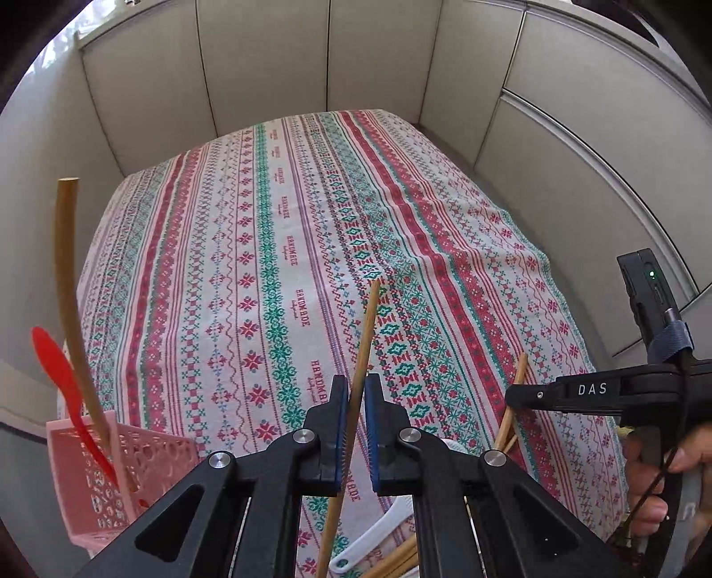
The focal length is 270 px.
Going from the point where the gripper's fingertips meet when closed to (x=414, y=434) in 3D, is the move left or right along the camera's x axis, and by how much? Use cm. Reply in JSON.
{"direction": "right", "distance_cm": 1.8}

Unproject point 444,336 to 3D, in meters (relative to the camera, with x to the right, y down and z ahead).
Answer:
(0.076, 0.021, 0.229)

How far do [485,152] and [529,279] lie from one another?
68.5 cm

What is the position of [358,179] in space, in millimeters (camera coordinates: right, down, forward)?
(2, -175, 331)

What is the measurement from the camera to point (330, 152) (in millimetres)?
362

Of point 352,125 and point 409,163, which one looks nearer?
point 409,163

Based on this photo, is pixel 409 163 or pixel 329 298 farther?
pixel 409 163

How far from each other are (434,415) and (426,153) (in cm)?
38.4

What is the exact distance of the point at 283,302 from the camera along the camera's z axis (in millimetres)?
234

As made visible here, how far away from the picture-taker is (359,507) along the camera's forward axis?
0.532 feet

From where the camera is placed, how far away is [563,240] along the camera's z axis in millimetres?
559

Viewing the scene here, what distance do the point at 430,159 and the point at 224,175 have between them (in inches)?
12.28

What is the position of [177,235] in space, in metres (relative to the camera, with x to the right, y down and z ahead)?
(-0.219, -0.094, 0.272)

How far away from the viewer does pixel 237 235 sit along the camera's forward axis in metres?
0.275

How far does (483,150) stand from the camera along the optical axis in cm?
70.9

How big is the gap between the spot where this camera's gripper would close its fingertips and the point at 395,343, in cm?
9.9

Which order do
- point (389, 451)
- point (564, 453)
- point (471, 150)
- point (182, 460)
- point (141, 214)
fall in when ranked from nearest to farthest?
point (389, 451) → point (182, 460) → point (564, 453) → point (141, 214) → point (471, 150)

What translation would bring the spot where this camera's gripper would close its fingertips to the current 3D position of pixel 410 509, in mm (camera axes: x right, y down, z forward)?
(39, 110, 30)

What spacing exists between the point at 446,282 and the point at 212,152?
42.7 cm

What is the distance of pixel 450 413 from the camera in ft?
0.655

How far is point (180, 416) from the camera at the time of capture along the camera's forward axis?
17.8 cm

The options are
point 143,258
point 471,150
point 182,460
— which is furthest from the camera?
point 471,150

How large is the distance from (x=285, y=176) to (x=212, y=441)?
0.324 meters

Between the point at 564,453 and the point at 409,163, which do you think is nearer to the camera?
the point at 564,453

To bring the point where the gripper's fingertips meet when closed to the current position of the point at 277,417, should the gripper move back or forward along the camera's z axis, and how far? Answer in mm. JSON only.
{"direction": "forward", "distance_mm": 59}

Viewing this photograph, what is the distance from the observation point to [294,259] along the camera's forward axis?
0.864 ft

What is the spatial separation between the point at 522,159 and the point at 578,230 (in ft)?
0.842
